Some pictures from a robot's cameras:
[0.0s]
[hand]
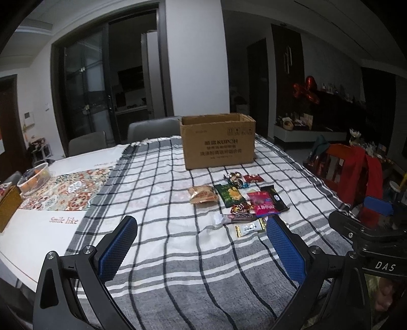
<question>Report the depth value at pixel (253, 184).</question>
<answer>Close to 420 mm.</answer>
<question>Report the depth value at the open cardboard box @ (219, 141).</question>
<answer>Estimated at 469 mm.</answer>
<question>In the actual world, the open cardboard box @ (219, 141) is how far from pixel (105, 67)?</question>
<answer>Around 1708 mm, point to point.</answer>
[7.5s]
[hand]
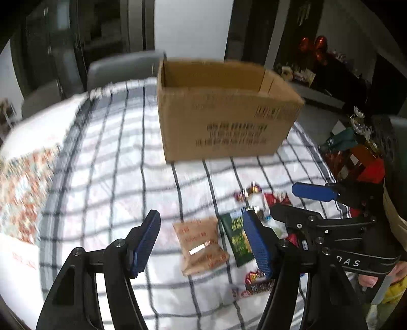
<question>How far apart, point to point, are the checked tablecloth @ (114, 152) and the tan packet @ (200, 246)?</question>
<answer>About 259 mm.</answer>
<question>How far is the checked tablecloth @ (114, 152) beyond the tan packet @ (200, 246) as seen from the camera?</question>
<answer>It's 117 mm deeper.</answer>
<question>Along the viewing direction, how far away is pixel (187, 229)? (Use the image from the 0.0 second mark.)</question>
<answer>Roughly 299 mm from the viewpoint.</answer>
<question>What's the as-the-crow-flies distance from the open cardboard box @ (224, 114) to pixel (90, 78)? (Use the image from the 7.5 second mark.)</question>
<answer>I'd say 658 mm.</answer>
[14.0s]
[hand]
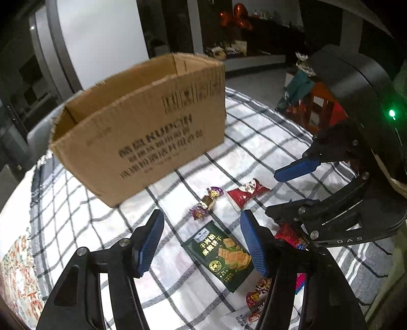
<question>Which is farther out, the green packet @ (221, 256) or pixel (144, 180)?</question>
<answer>My answer is pixel (144, 180).</answer>
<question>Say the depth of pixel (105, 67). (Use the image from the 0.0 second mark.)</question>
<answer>1193 mm, roughly.</answer>
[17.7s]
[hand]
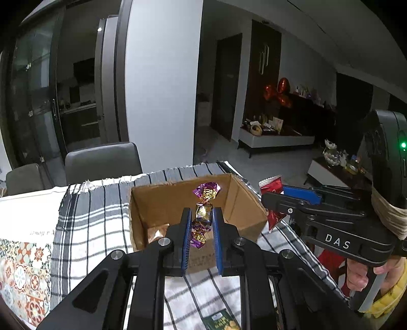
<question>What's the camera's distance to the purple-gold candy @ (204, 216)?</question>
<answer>The purple-gold candy @ (204, 216) sits about 120 mm away.</answer>
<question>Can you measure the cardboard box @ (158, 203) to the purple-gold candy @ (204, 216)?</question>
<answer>About 235 mm.</answer>
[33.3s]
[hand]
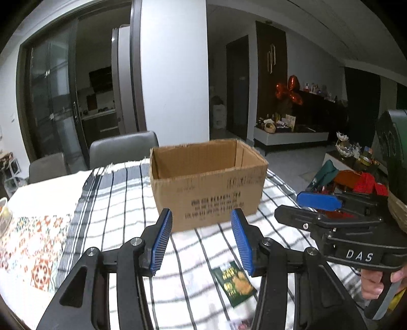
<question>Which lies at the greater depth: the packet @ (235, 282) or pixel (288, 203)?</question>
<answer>Pixel (288, 203) is further.</answer>
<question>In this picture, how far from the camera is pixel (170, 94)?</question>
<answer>It's about 1228 mm away.</answer>
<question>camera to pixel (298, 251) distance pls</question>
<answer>Approximately 68 mm.</answer>
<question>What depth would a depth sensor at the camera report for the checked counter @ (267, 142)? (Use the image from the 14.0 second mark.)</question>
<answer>It's roughly 277 mm from the lens.</answer>
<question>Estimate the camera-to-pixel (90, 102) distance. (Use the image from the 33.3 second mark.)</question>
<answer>It's about 2722 mm away.</answer>
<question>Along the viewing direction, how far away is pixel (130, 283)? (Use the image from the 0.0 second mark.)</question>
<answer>I'd estimate 193 mm.</answer>
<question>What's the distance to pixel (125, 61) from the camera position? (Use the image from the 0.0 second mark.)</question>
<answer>Depth: 2672 mm.</answer>
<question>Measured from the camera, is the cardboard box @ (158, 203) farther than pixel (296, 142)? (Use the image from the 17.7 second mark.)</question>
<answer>No.</answer>
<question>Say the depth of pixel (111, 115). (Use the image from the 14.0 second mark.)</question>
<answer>Maybe 130 mm.</answer>
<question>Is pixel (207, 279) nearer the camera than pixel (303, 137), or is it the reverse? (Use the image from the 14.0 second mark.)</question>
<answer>Pixel (207, 279) is the nearer one.</answer>
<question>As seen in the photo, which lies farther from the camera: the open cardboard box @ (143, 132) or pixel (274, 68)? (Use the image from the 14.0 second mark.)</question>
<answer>That's pixel (274, 68).</answer>
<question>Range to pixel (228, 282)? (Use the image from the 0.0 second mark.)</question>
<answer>Roughly 195 mm.</answer>
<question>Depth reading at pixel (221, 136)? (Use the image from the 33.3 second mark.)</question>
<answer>Around 3164 mm.</answer>
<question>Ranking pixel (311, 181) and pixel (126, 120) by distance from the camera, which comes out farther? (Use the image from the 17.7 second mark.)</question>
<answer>Pixel (311, 181).</answer>
